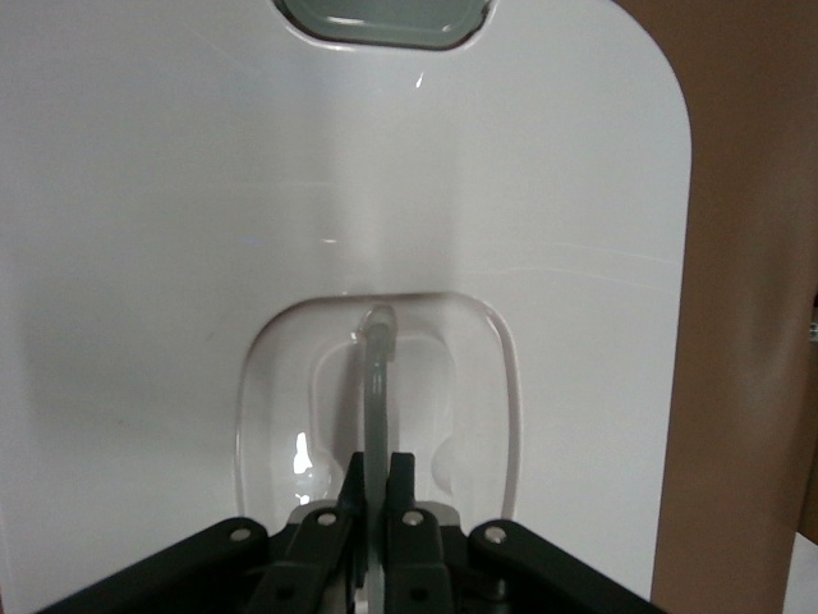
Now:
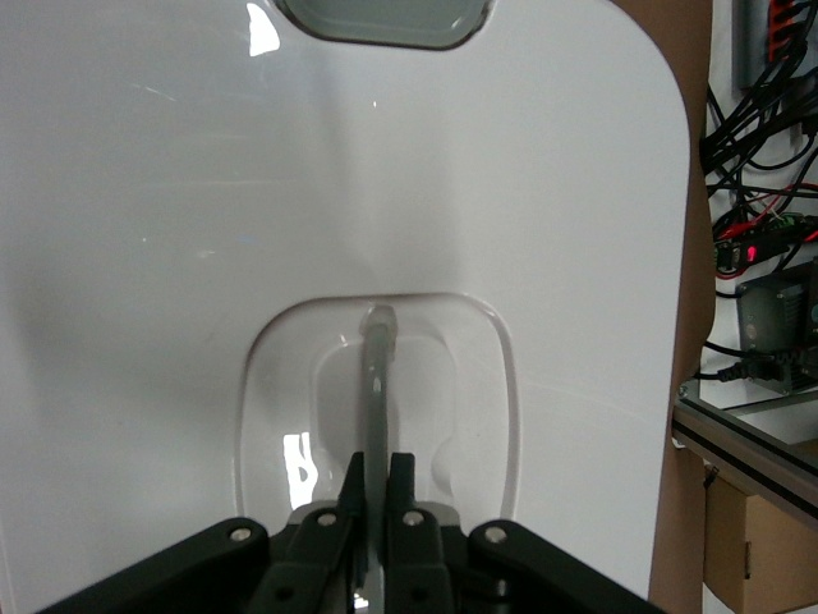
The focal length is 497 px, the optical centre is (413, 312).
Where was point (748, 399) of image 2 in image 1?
out of view
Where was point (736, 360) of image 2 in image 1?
out of view
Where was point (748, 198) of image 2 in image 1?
out of view
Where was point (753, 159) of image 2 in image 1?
out of view
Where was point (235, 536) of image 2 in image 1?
on the gripper
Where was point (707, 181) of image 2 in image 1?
out of view
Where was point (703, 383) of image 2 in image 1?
out of view
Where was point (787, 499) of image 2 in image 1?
out of view
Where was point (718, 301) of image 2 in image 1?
out of view
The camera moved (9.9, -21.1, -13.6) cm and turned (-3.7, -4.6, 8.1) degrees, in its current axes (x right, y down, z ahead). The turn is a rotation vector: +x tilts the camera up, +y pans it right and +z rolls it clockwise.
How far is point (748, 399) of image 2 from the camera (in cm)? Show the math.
In image 1: out of view, so can't triangulate
Estimated depth ≈ 57.8 cm
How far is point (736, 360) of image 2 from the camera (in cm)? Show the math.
In image 1: out of view, so can't triangulate
Estimated depth ≈ 56.1 cm
